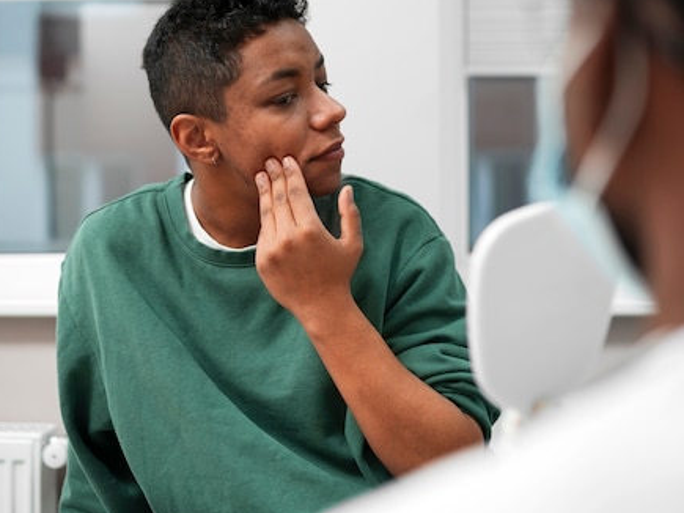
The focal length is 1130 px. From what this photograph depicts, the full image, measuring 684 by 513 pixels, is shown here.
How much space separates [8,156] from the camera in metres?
2.50

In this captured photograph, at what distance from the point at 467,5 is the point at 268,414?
1.09 metres

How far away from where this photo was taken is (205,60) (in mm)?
1560

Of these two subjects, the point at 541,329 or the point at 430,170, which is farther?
the point at 430,170

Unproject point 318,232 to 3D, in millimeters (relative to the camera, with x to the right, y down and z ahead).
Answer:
(-30, -31, 1446)

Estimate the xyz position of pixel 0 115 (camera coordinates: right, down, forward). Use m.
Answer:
(-0.75, -0.31, 2.49)

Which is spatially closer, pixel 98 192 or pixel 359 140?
pixel 359 140

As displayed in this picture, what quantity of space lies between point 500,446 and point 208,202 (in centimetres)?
88

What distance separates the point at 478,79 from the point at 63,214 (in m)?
0.94

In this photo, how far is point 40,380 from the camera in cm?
229

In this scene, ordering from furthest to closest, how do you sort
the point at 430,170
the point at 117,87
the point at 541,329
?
the point at 117,87
the point at 430,170
the point at 541,329

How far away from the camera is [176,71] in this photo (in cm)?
161

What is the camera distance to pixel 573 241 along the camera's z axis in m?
0.88

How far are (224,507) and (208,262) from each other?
1.09ft

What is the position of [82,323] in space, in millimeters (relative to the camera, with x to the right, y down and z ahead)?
(-361, 93, 1585)

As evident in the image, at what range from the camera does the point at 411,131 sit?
2.06m

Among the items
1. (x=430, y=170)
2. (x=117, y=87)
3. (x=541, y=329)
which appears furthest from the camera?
(x=117, y=87)

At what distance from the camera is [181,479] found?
146 centimetres

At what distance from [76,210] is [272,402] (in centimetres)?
114

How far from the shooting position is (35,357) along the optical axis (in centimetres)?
228

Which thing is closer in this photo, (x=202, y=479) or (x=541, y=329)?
(x=541, y=329)

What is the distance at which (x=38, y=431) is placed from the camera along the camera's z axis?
2209 mm

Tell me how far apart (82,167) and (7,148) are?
0.59ft
